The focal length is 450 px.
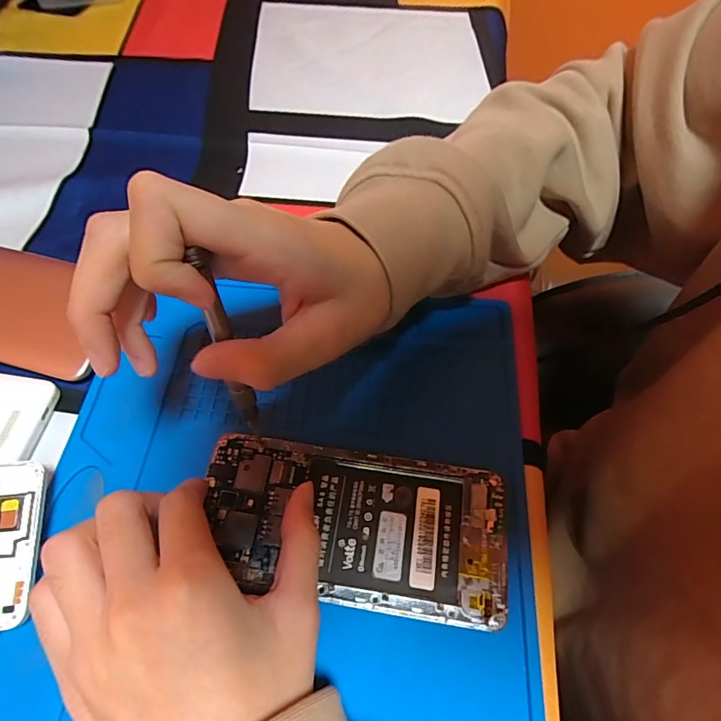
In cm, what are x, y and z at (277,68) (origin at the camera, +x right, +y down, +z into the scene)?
(-7.5, -24.7, 43.4)

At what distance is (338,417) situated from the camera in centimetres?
23.7

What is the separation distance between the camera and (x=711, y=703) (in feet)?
0.633

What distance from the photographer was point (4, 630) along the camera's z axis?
6.42 inches

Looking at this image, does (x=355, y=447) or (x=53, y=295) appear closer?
(x=355, y=447)

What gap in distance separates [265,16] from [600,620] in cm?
58.6

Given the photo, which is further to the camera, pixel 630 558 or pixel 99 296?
pixel 630 558

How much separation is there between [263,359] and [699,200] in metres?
0.289

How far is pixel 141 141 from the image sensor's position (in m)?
0.368

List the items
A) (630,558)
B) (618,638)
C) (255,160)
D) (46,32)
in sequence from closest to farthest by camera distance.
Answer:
(618,638) < (630,558) < (255,160) < (46,32)

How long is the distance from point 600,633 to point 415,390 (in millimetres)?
197

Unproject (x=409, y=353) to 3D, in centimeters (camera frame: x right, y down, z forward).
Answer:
(2.6, -0.1, 26.1)

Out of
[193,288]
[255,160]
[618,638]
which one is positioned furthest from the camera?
[255,160]

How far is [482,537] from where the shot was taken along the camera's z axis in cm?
19.8

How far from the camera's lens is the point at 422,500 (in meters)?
0.208

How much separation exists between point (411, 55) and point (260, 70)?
0.452 ft

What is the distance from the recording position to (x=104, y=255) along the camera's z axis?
0.139 metres

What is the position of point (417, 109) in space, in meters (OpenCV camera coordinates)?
(0.042, -0.193, 0.398)

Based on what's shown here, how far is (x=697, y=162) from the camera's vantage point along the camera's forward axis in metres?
0.295

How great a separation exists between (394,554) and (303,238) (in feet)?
0.444

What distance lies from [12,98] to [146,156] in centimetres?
18.6

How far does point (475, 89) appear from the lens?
42.1 centimetres

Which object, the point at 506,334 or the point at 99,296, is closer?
the point at 99,296
